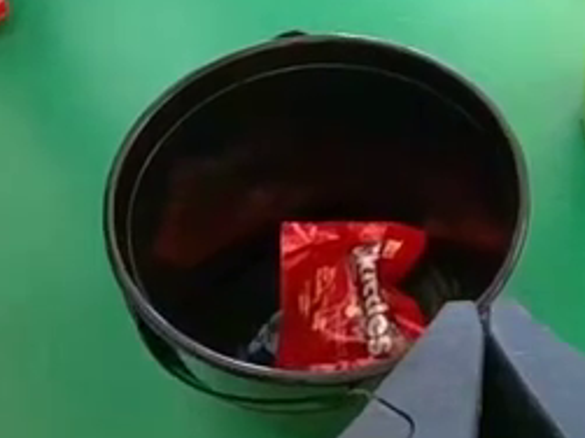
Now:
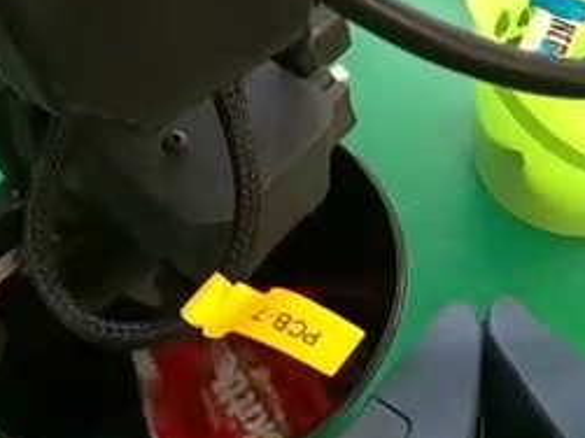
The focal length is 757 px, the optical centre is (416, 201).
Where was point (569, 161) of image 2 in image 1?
out of view
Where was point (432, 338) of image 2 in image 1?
on the gripper
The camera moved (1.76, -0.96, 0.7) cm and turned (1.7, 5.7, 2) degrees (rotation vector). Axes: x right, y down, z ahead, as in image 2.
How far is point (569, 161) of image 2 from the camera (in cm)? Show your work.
Same point in image 1: out of view, so can't triangulate
Depth by eye ≈ 34.2 cm
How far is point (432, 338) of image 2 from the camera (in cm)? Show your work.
Same point in image 1: it moves with the camera, so can't triangulate
Depth by eye ≈ 8.7 cm
